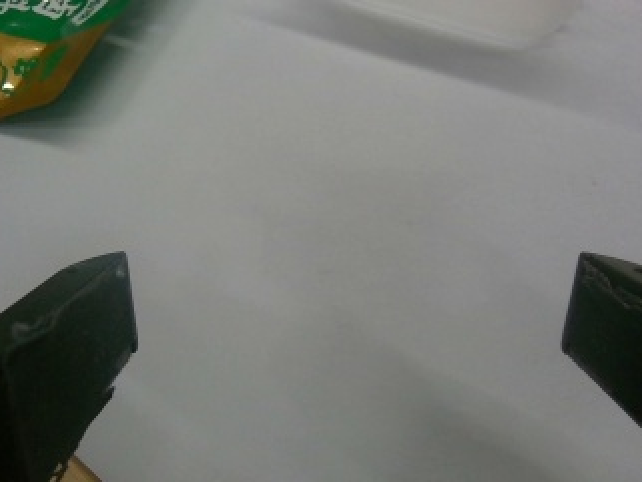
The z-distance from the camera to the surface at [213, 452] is 13 cm.
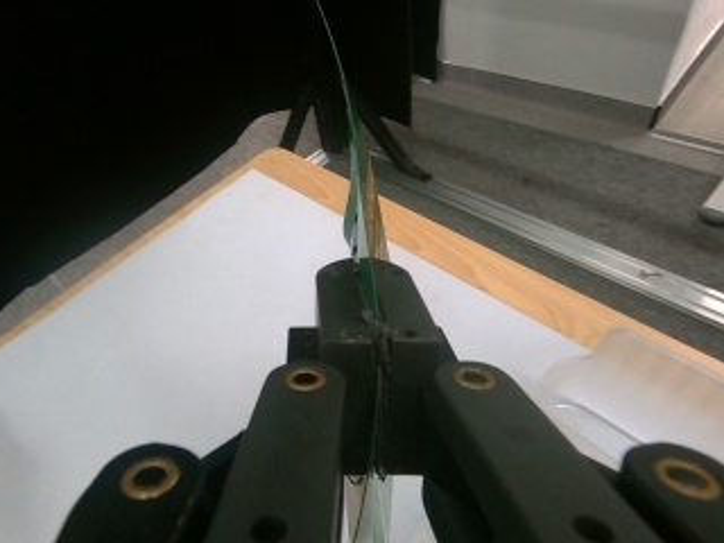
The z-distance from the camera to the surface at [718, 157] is 143 cm.
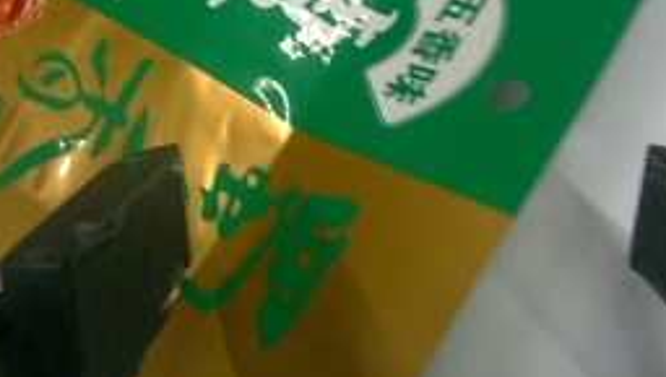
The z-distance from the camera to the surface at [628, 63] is 12 cm.
